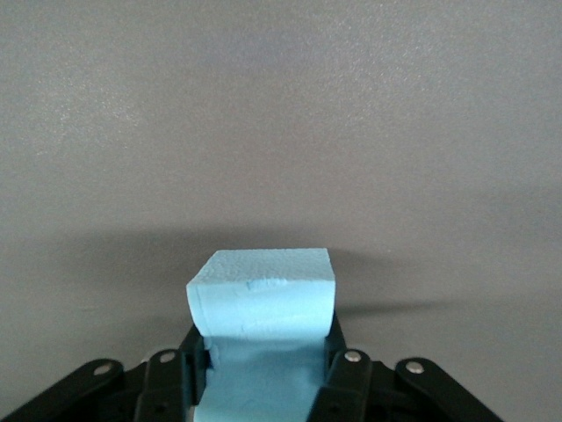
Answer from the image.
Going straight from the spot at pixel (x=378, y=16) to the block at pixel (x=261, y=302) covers 144mm.
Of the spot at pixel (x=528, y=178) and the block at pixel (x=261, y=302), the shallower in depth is the block at pixel (x=261, y=302).
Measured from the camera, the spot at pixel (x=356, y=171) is 175mm away.
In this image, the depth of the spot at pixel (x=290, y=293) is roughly 128mm.
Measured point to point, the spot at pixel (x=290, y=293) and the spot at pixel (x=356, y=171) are 78mm apart.
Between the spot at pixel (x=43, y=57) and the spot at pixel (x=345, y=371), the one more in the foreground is the spot at pixel (x=345, y=371).
